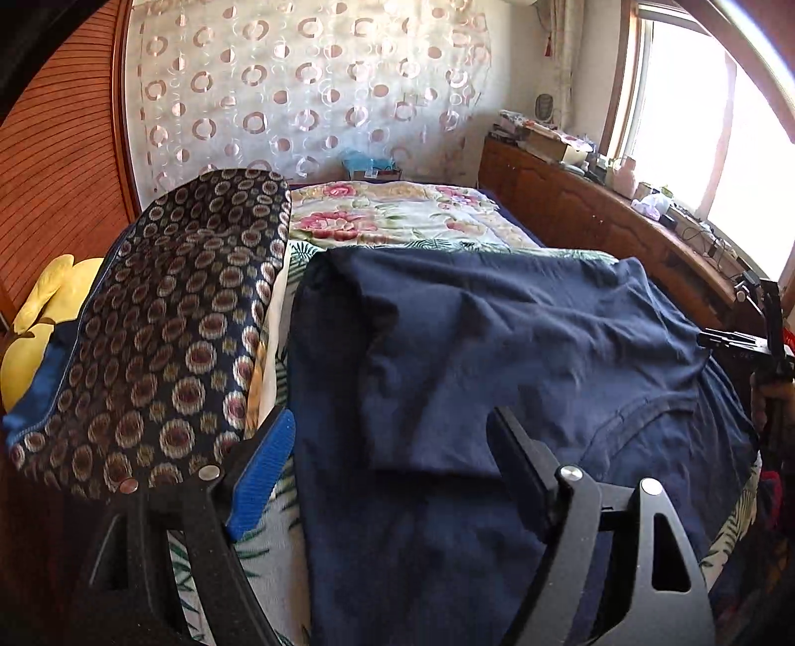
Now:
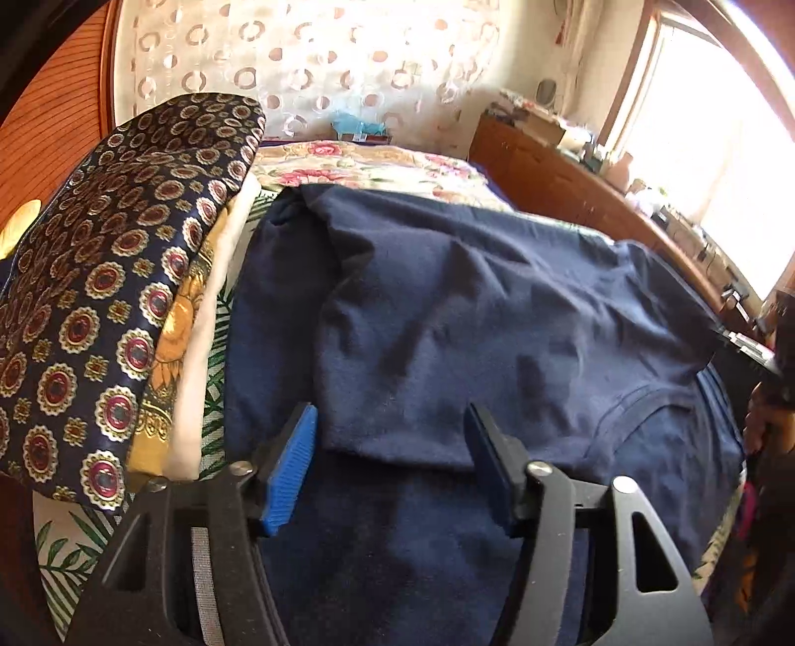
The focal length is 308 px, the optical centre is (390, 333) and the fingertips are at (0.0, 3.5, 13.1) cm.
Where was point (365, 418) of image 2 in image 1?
[400, 444]
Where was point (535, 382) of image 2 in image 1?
[536, 406]
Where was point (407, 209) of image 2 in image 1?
[423, 266]
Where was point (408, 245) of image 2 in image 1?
[425, 301]
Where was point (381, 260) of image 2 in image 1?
[404, 318]
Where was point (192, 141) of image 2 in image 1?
[231, 219]
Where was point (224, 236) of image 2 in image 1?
[272, 303]
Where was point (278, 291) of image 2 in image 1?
[323, 349]
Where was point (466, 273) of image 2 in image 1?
[476, 319]
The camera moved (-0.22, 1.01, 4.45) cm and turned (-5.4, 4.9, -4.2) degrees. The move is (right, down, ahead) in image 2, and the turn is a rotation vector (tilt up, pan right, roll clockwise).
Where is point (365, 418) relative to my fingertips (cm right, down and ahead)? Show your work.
In image 1: (400, 444)
Lens distortion: small
With the camera's turn undone = (400, 444) rotated by (5.4, -4.9, 4.2) degrees = (367, 412)
Disparity in y = 412 - 418 = -6 px, too small to triangulate
Estimated depth ≈ 11.7 cm
Right of the camera = (x - centre x) · depth / focal length = (365 - 390) · 11.7 / 308 = -0.9 cm
Down from the camera = (y - centre y) · depth / focal length = (418 - 333) · 11.7 / 308 = 3.2 cm
Offset = (right, down, depth) - fingertips = (-0.9, 3.2, 11.7) - (0.0, 3.5, 13.1) = (-0.9, -0.3, -1.4) cm
Is that point where the fingertips would close? yes
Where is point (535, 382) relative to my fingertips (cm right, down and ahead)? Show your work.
In image 1: (536, 406)
Lens distortion: significant, but it mostly cancels in the depth
With the camera's turn undone = (536, 406) rotated by (5.4, -4.9, 4.2) degrees = (498, 383)
Disparity in x = 498 - 535 = -37 px
Pixels from centre = 498 - 390 = 108 px
Depth = (focal length · move right - pixels from centre · move ahead) / disparity = (308 · (-0.22) - 108 · 4.45) / (-37) = (-67.76 - 480.6) / (-37) = -548.36 / (-37) = 14.8 cm
Right of the camera ≈ 7.6 cm
Down from the camera ≈ 2.5 cm
Offset = (right, down, depth) - fingertips = (7.6, 2.5, 14.8) - (0.0, 3.5, 13.1) = (7.6, -1.0, 1.7) cm
Is that point where the fingertips would close? no
